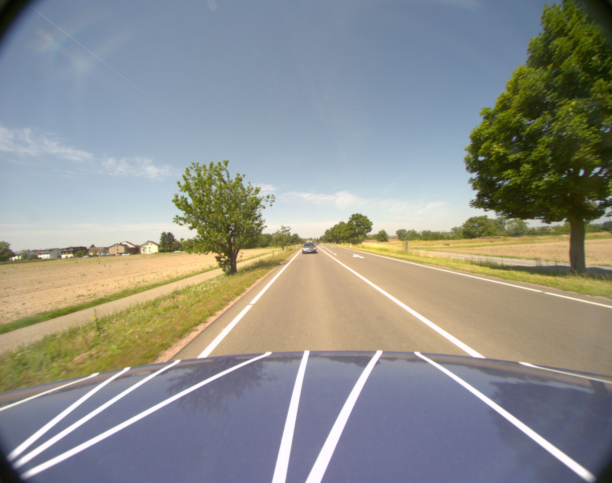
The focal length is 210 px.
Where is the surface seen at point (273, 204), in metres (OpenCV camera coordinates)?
(-2.37, -2.75, 14.92)

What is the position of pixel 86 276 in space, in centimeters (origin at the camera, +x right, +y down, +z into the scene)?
(-2500, 370, 2438)

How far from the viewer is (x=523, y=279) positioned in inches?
301

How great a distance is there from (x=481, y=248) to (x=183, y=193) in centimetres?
3781

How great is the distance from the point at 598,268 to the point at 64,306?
30.3 meters

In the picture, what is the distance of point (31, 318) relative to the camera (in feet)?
33.2

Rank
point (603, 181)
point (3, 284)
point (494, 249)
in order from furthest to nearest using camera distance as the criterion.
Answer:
point (494, 249) → point (3, 284) → point (603, 181)

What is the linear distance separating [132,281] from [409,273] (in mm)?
22759

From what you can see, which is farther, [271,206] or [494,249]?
[494,249]

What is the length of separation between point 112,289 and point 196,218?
384 inches

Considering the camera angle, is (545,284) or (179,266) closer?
(545,284)

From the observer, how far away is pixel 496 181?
29.6ft

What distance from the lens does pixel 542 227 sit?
7676mm

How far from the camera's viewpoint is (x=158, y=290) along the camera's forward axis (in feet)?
48.6

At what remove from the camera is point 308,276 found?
33.5 feet

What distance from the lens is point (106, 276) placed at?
23.7 meters

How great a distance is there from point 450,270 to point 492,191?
3.92 metres

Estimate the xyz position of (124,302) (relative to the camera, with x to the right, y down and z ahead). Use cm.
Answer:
(-1002, 323, 1178)

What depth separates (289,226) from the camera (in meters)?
47.6

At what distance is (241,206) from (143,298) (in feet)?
26.1

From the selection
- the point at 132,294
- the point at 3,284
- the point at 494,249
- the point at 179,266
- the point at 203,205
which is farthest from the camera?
the point at 179,266

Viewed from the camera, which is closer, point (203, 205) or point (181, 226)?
point (203, 205)

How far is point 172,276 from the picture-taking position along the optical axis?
21900 mm
